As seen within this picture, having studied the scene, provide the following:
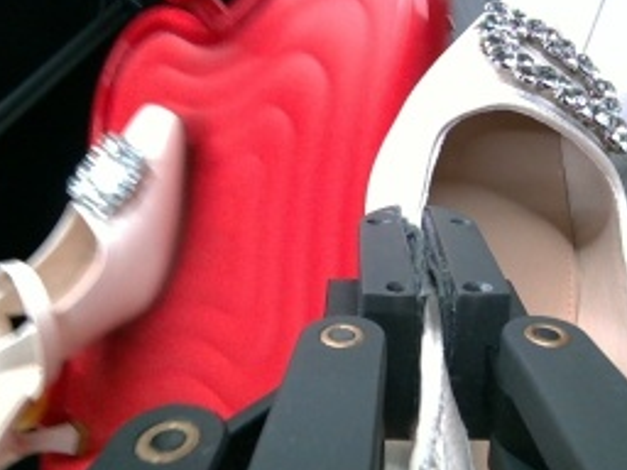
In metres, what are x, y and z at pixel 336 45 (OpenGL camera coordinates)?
(0.011, 0.086, -0.239)

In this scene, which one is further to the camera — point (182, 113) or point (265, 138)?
point (182, 113)

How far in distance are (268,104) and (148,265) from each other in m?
0.107

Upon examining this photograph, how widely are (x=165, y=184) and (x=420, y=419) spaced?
0.770 feet

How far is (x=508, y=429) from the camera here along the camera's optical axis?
0.237 feet

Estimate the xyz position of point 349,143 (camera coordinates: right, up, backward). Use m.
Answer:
(0.016, 0.039, -0.227)

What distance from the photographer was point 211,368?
278 mm

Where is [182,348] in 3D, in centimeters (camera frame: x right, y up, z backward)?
(-7.0, -6.1, -29.8)

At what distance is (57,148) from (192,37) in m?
1.006

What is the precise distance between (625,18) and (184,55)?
2.034 m

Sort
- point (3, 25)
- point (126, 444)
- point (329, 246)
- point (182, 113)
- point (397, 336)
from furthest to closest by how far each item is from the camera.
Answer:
point (3, 25), point (182, 113), point (329, 246), point (397, 336), point (126, 444)

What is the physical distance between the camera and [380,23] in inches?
8.63

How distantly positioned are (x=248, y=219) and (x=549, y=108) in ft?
0.541

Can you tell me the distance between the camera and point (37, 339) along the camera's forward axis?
0.899ft

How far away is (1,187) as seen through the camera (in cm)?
114.3

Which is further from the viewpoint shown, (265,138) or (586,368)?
(265,138)

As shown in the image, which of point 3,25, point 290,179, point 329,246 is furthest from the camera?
point 3,25

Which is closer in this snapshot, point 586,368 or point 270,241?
point 586,368

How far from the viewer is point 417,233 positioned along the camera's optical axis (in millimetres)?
106

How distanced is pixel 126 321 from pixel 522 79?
10.01 inches

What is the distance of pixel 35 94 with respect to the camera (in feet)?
3.804

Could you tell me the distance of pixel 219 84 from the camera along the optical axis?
30.5cm

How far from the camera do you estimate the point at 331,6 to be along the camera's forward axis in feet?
0.799
